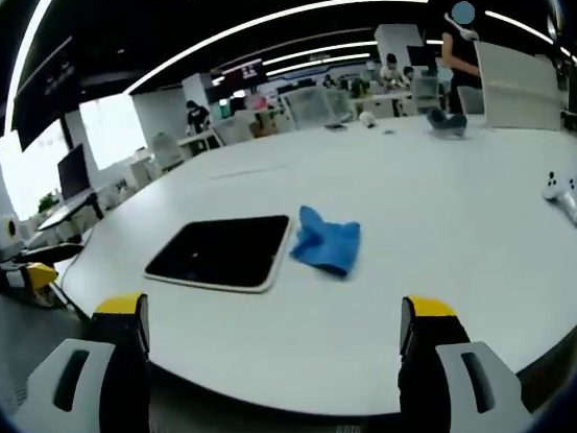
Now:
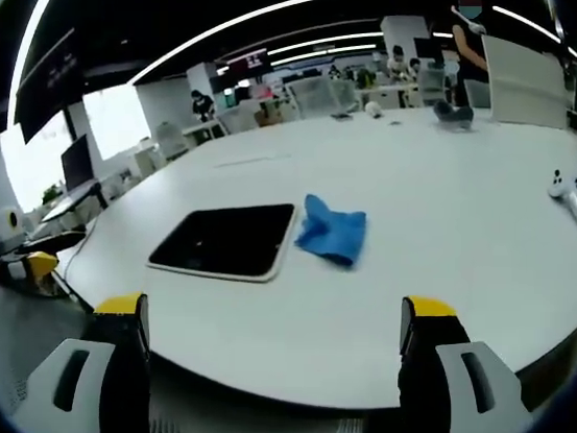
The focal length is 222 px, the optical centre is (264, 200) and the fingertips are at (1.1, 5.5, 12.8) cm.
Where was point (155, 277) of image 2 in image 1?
[152, 287]
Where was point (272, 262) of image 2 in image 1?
[268, 273]
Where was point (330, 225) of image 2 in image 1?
[324, 237]
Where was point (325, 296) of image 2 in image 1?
[320, 306]
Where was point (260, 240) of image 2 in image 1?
[255, 251]
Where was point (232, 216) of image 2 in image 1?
[227, 227]
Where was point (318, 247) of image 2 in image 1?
[313, 258]
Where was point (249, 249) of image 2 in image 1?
[245, 261]
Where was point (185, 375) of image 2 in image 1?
[184, 385]
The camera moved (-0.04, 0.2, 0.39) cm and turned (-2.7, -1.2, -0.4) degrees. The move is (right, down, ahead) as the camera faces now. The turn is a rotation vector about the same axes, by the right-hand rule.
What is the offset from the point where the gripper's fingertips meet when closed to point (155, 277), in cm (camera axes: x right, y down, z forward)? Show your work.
In image 1: (152, 287)
Lens distortion: too large to triangulate
Depth by eye ≈ 29.3 cm
Right of the camera ≈ -16.5 cm
Down from the camera ≈ 11.6 cm
Offset = (right, down, depth) − fingertips = (-16.5, 11.6, 29.3) − (1.1, 5.5, 12.8) = (-17.6, 6.1, 16.5) cm
Between the fingers? no
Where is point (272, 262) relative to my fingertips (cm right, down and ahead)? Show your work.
In image 1: (268, 273)
Lens distortion: small
Without the rotation = (268, 273) rotated by (2.7, 1.2, 0.4) degrees = (272, 262)
Parallax in x = 272 − 272 = 0 px, too small to triangulate
Depth by eye ≈ 25.6 cm
Right of the camera ≈ 1.0 cm
Down from the camera ≈ 7.4 cm
Offset = (right, down, depth) − fingertips = (1.0, 7.4, 25.6) − (1.1, 5.5, 12.8) = (-0.1, 1.9, 12.8) cm
Between the fingers? no
